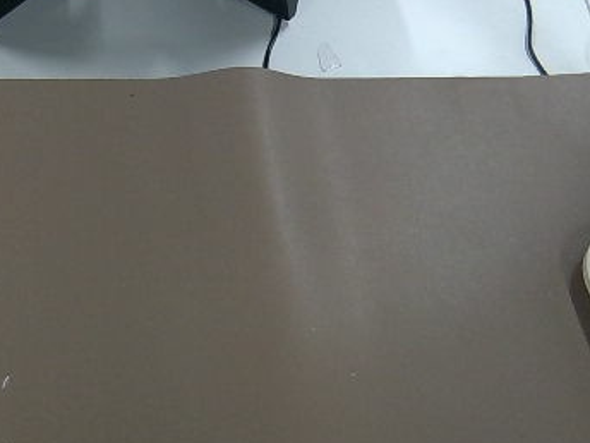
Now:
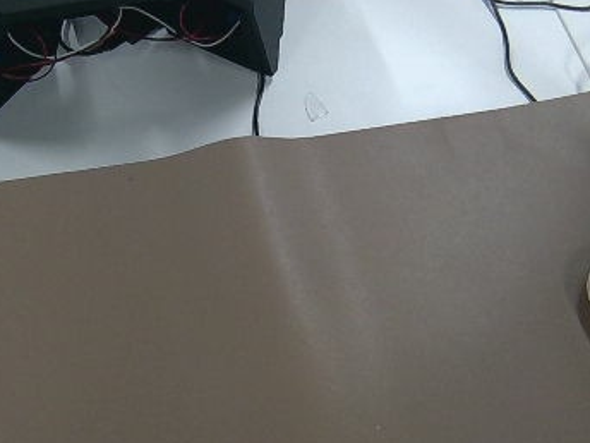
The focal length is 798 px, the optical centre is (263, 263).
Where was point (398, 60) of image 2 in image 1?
[419, 23]
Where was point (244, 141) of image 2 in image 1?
[252, 71]
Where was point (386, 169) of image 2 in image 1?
[395, 120]
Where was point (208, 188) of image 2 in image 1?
[210, 114]
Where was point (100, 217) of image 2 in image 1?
[95, 128]
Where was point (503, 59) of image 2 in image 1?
[525, 36]
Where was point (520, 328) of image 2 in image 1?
[510, 296]
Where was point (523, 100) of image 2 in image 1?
[540, 75]
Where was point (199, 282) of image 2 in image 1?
[189, 207]
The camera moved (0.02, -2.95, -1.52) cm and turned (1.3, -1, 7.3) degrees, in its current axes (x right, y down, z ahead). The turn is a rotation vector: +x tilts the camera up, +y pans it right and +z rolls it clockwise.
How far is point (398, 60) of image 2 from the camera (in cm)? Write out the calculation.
Same point in image 1: (419, 23)
Lens distortion: small
Without the rotation = (419, 23) rotated by (-1.3, 1, -7.3) degrees = (402, 23)
Disparity in y = 23 - 60 = -37 px
Pixels from centre = 23 - 263 = -240 px
Depth = (focal length * move down - pixels from centre * move ahead) / disparity = (798 * (-2.95) - (-240) * (-1.52)) / (-37) = (-2354.1 - 364.8) / (-37) = -2718.9 / (-37) = 73.5 cm
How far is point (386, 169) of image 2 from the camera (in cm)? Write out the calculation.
Same point in image 1: (395, 120)
Lens distortion: small
Without the rotation = (395, 120) rotated by (-1.3, 1, -7.3) degrees = (391, 122)
Disparity in y = 122 - 169 = -47 px
Pixels from centre = 122 - 263 = -141 px
Depth = (focal length * move down - pixels from centre * move ahead) / disparity = (798 * (-2.95) - (-141) * (-1.52)) / (-47) = (-2354.1 - 214.32) / (-47) = -2568.42 / (-47) = 54.6 cm
